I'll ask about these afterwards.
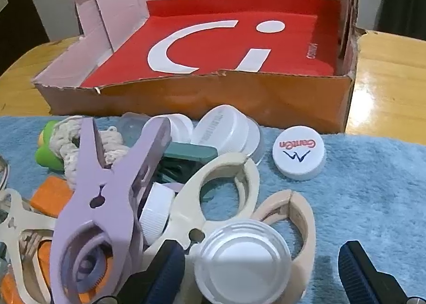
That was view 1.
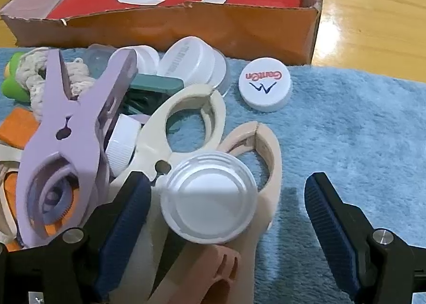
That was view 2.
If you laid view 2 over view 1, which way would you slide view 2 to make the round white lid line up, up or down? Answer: down
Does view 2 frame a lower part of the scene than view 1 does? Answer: yes
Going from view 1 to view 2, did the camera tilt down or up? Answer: down
